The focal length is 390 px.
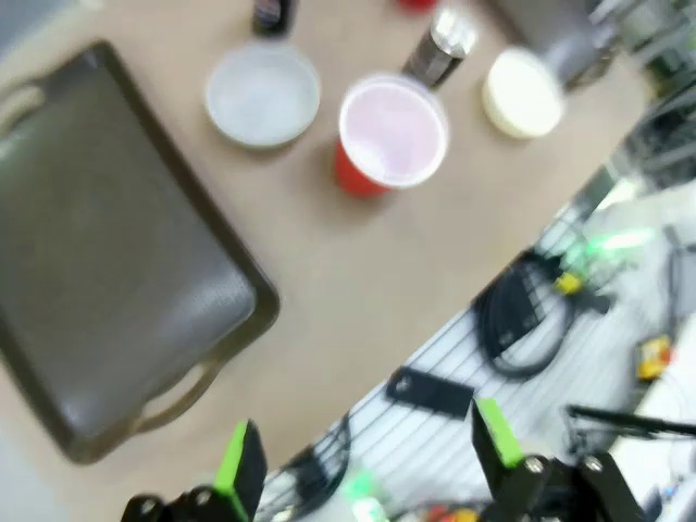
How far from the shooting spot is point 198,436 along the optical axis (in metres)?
0.352

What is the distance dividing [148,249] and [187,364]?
12.0cm

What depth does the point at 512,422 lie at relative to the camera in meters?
0.620

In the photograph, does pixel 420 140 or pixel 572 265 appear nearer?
pixel 420 140

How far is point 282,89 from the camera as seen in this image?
397 mm

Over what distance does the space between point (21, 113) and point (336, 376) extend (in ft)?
1.567

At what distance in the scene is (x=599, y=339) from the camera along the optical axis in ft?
2.279

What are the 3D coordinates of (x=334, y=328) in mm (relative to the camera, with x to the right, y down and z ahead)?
(-13, 64, 404)

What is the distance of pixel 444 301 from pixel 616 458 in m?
0.598

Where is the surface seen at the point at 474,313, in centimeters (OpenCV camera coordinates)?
(20.6, 7.6, 61.6)

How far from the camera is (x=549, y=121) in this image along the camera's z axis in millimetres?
450

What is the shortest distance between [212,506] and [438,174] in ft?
1.421

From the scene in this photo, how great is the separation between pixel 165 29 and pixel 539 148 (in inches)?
20.62

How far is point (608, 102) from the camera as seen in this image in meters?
0.571

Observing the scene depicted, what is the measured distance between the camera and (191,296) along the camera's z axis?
0.365 metres

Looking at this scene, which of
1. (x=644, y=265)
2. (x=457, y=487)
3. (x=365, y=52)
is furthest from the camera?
(x=644, y=265)

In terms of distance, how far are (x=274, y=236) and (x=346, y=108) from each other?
15.1 cm

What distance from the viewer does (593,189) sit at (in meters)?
0.714

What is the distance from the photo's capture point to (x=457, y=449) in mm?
584

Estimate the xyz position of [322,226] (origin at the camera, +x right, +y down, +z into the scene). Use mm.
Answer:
(-26, -42, 411)

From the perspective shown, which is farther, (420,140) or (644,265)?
(644,265)

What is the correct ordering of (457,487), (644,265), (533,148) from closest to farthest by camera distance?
(533,148), (457,487), (644,265)
